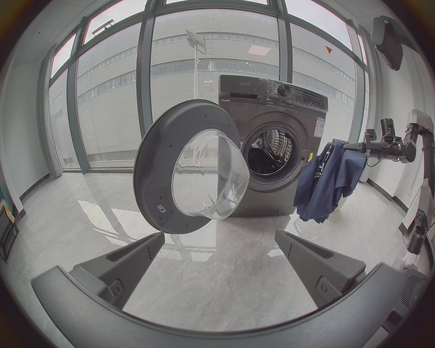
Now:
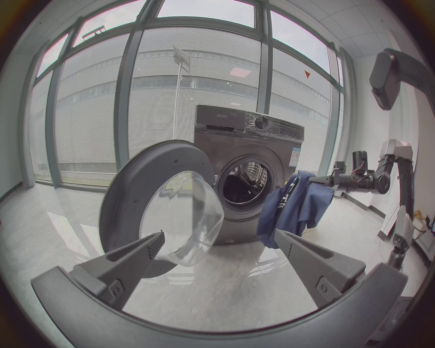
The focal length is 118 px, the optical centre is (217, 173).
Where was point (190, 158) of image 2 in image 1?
[218, 117]
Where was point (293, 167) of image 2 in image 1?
[319, 138]
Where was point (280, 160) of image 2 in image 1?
[305, 129]
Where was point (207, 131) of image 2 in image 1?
[231, 99]
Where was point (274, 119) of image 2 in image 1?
[296, 87]
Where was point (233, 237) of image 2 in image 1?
[256, 209]
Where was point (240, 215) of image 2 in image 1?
[264, 185]
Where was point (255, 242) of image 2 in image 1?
[278, 217]
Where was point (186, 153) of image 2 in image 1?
[214, 111]
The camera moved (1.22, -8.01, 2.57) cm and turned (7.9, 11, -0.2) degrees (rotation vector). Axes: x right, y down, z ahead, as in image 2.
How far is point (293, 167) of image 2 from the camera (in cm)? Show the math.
Match in image 1: (319, 138)
Lens distortion: too large to triangulate
Estimated depth ≈ 60.5 cm
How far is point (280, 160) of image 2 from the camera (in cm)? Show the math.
Match in image 1: (305, 129)
Lens distortion: too large to triangulate
Estimated depth ≈ 57.8 cm
